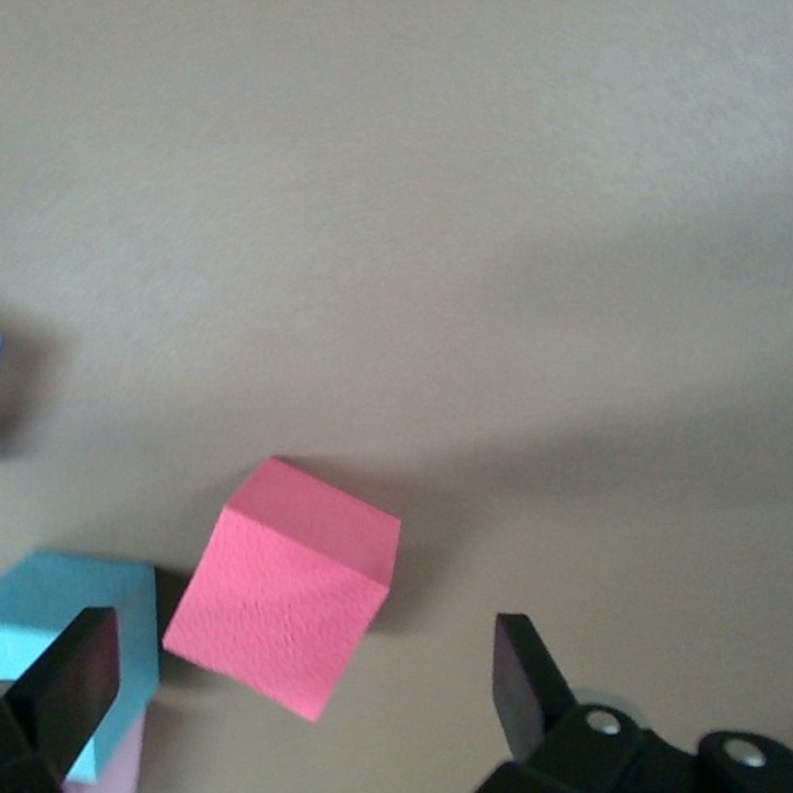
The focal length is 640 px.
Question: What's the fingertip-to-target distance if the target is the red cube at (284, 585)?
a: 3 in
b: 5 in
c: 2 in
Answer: c

